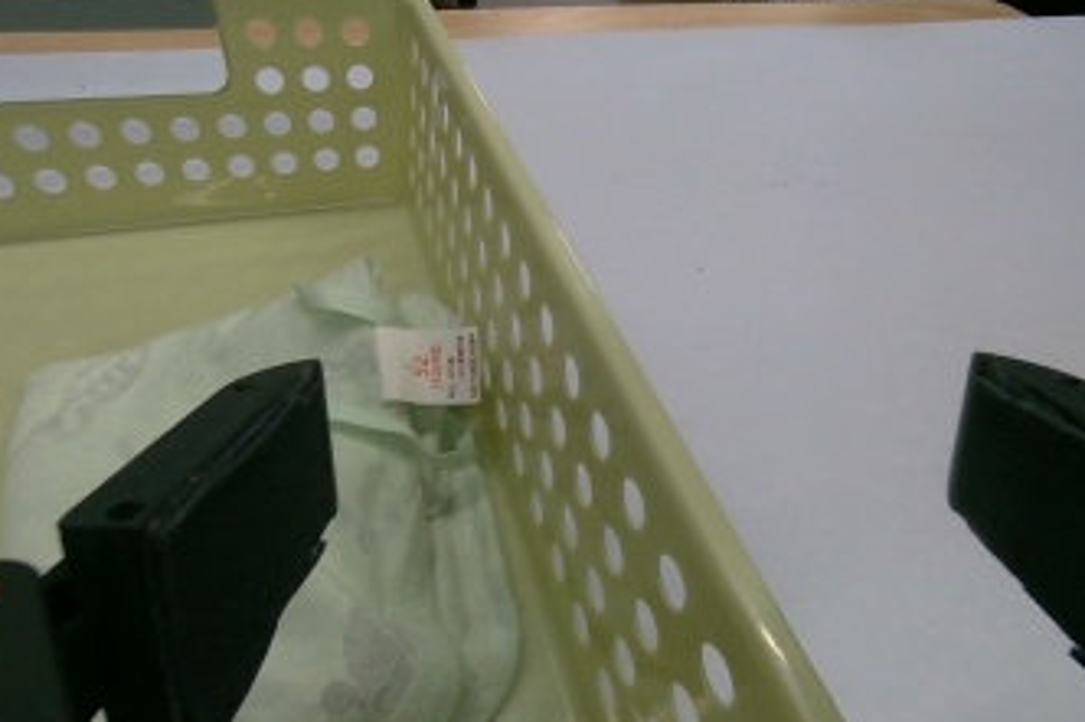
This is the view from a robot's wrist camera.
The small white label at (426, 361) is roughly 2.6 cm across.
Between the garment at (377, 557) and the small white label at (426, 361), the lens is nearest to the garment.
